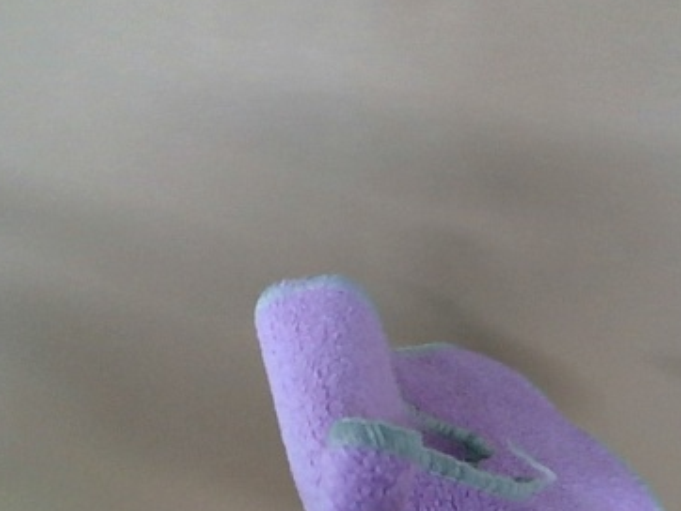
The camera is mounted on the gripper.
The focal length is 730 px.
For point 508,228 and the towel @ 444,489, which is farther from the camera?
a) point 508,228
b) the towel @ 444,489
a)
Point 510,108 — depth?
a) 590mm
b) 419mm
b)
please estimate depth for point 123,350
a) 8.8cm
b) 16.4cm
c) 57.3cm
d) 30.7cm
c)
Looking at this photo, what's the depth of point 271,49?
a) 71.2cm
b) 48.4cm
b)
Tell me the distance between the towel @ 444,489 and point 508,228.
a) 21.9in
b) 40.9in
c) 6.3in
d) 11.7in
d)
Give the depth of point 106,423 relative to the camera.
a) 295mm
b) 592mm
b)
